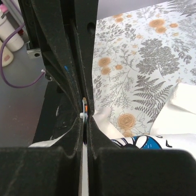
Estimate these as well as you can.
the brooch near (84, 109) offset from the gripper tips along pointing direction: 0.3 inches
